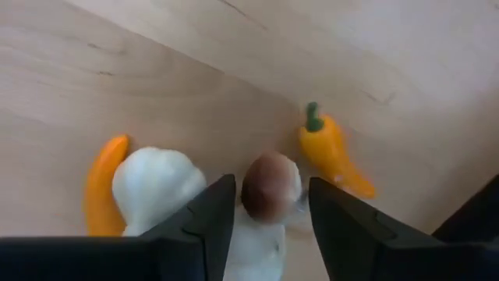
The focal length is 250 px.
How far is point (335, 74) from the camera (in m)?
0.090
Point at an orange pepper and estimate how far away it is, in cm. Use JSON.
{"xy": [321, 136], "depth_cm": 8.9}
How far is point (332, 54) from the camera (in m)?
0.086
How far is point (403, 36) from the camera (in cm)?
8.4
